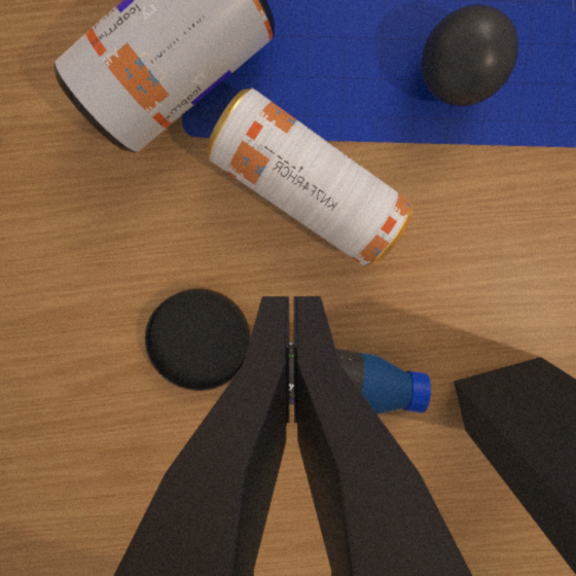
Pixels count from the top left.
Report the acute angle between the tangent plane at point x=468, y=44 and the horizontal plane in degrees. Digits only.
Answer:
23
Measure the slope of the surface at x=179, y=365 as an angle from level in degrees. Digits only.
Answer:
0
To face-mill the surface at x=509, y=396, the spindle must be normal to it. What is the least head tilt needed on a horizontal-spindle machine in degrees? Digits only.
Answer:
0
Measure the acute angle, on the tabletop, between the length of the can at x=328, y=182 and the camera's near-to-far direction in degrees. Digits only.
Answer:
54
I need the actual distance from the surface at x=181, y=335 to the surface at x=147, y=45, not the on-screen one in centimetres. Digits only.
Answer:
19.8
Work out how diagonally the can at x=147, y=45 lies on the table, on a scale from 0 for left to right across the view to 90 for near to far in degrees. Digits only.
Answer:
37
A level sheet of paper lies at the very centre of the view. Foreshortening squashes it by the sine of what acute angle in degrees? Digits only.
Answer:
78
